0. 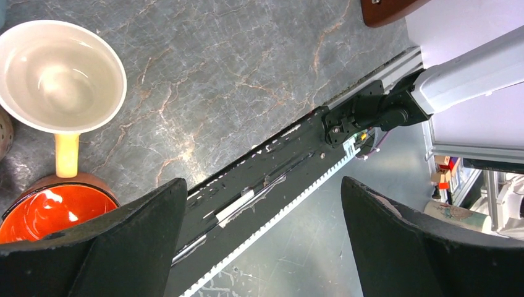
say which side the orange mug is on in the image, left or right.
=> left
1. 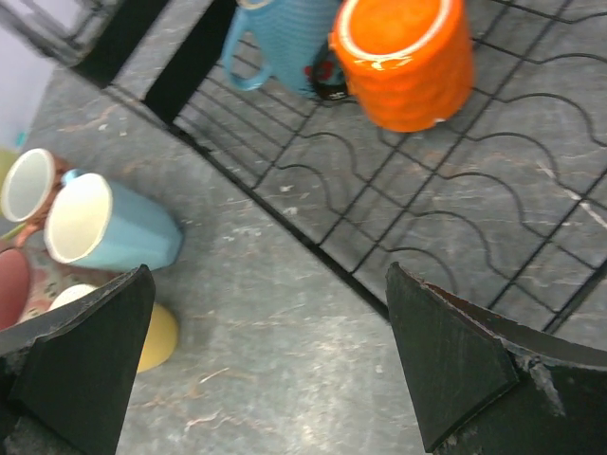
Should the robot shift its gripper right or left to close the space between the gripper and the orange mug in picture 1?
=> right
